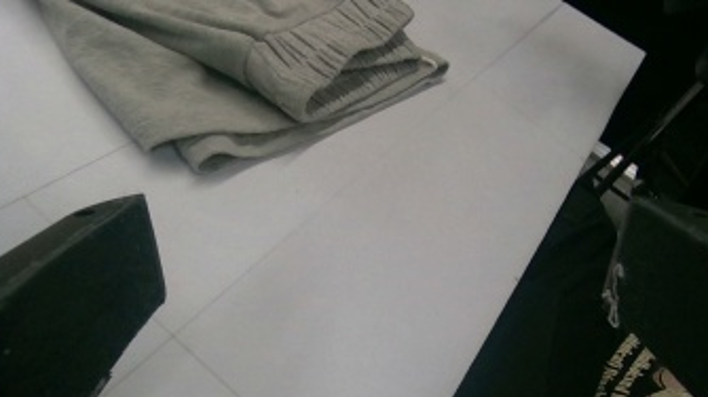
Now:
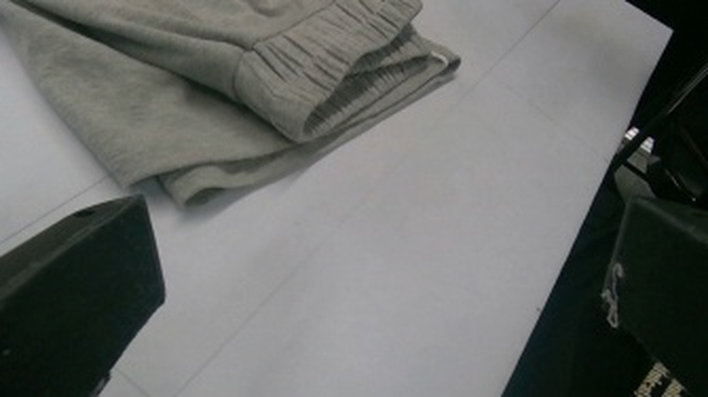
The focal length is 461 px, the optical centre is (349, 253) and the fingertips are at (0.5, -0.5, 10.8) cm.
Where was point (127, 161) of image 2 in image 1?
[150, 126]
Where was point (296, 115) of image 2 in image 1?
[300, 95]
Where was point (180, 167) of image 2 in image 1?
[196, 134]
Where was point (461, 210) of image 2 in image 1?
[447, 191]
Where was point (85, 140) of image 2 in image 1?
[112, 109]
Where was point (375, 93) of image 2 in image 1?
[370, 88]
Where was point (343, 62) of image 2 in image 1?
[342, 55]
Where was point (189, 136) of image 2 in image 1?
[204, 110]
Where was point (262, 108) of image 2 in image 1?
[270, 90]
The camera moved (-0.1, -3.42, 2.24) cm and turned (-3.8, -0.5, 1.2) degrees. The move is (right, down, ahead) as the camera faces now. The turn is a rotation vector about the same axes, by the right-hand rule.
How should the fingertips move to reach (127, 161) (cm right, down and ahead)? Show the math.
Same point in image 1: (150, 126)
Lens distortion: small
Corrected for the turn = (150, 126) rotated by (3.8, 0.5, -1.2) degrees = (148, 97)
Disparity in y = 97 − 161 = -64 px
Pixels from centre = 97 − 253 = -156 px
Depth = (focal length × move down − pixels from centre × move ahead) ÷ disparity = (461 × (-3.42) − (-156) × 2.24) ÷ (-64) = (-1576.62 − (-349.44)) ÷ (-64) = -1227.18 ÷ (-64) = 19.2 cm
Right of the camera = (x − centre x) × depth ÷ focal length = (127 − 349) × 19.2 ÷ 461 = -9.2 cm
Down from the camera = (y − centre y) × depth ÷ focal length = (161 − 253) × 19.2 ÷ 461 = -3.8 cm
Offset = (right, down, depth) − fingertips = (-9.2, -3.8, 19.2) − (0.5, -0.5, 10.8) = (-9.7, -3.3, 8.4) cm
Between the fingers? no
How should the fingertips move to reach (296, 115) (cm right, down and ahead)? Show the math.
Same point in image 1: (300, 95)
Lens distortion: small
Corrected for the turn = (300, 95) rotated by (3.8, 0.5, -1.2) degrees = (299, 61)
Disparity in y = 61 − 115 = -54 px
Pixels from centre = 61 − 253 = -192 px
Depth = (focal length × move down − pixels from centre × move ahead) ÷ disparity = (461 × (-3.42) − (-192) × 2.24) ÷ (-54) = (-1576.62 − (-430.08)) ÷ (-54) = -1146.54 ÷ (-54) = 21.2 cm
Right of the camera = (x − centre x) × depth ÷ focal length = (296 − 349) × 21.2 ÷ 461 = -2.4 cm
Down from the camera = (y − centre y) × depth ÷ focal length = (115 − 253) × 21.2 ÷ 461 = -6.3 cm
Offset = (right, down, depth) − fingertips = (-2.4, -6.3, 21.2) − (0.5, -0.5, 10.8) = (-2.9, -5.8, 10.4) cm
Between the fingers? no
